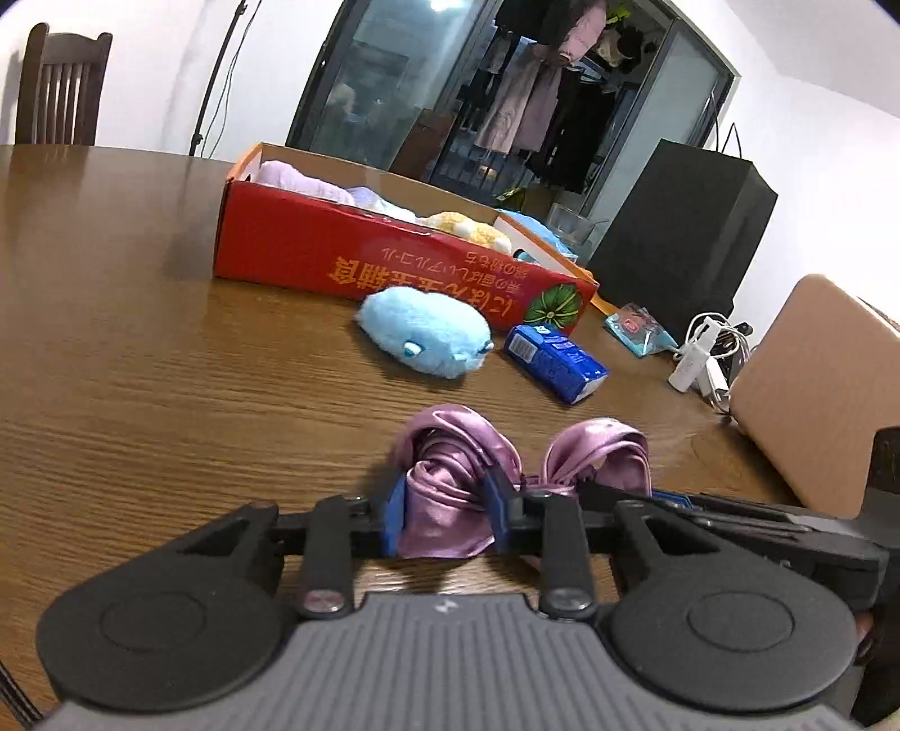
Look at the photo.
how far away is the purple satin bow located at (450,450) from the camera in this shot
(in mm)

approximately 152 millimeters

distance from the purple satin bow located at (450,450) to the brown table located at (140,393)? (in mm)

approximately 141 millimeters

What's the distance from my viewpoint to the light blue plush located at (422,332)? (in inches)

approximately 9.5 inches

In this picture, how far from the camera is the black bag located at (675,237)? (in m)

approximately 0.561 meters

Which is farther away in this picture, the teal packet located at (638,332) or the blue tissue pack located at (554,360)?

the teal packet

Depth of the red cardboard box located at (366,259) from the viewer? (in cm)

approximately 28.0 centimeters

